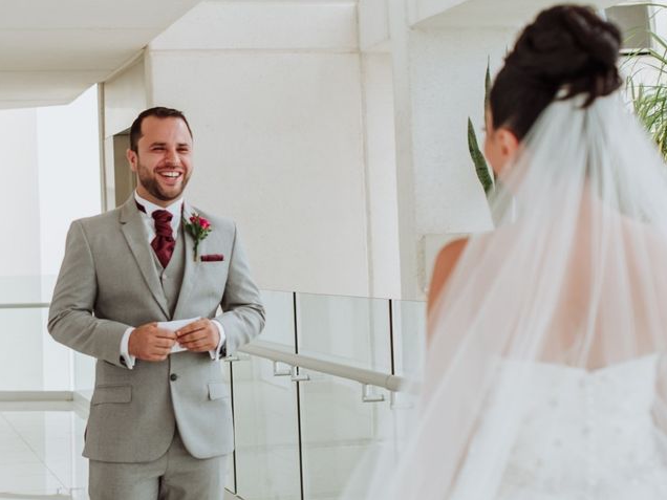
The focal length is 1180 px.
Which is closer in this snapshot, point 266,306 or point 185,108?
point 266,306

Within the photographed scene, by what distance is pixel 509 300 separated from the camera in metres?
2.05

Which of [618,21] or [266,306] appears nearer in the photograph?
[266,306]

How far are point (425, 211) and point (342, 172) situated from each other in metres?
0.98

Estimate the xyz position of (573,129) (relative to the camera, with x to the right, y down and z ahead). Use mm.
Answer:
(412, -207, 2025)

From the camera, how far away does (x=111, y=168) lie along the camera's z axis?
367 inches

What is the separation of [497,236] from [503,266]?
2.1 inches

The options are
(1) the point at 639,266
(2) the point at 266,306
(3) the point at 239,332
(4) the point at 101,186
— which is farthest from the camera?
(4) the point at 101,186

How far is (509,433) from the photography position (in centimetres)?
201

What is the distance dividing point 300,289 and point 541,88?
6287 millimetres

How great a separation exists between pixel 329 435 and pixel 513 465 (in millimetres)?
2879

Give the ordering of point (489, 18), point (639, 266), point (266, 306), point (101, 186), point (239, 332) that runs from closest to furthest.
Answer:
point (639, 266) → point (239, 332) → point (266, 306) → point (489, 18) → point (101, 186)

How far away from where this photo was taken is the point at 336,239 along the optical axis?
26.9ft

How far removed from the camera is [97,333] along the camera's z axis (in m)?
3.13

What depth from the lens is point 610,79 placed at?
193 cm

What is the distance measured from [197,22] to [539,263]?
20.4 ft

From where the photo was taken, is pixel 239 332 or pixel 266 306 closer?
pixel 239 332

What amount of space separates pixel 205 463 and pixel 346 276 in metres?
5.02

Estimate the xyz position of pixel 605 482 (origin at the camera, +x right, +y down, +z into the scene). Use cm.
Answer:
(46, 40, 201)

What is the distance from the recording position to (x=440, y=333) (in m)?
2.09

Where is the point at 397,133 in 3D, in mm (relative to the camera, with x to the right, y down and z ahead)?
(413, -746, 7551)

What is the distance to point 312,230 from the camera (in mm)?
8164

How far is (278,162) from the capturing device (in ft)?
26.7
